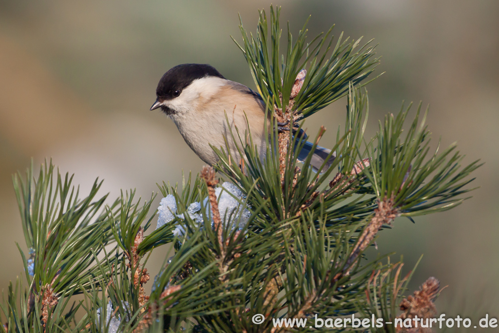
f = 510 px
need width of the willow tit
Measure in meters.
Answer:
~0.043 meters
Range to the willow tit in meters?
Answer:
~0.267 meters
